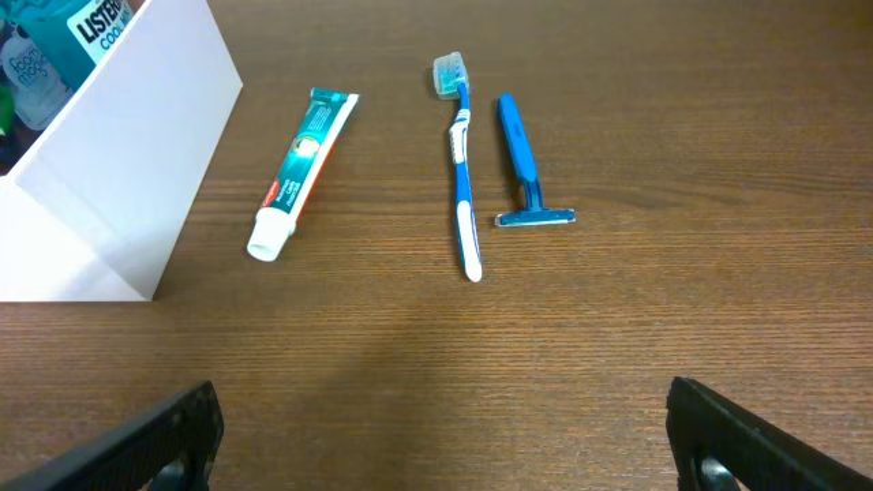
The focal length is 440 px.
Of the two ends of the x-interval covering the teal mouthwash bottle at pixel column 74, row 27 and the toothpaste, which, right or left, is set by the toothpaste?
right

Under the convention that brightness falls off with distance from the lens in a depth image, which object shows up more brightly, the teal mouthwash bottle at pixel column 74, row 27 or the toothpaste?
the teal mouthwash bottle

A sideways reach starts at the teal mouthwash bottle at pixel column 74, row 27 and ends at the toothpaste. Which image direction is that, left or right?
right

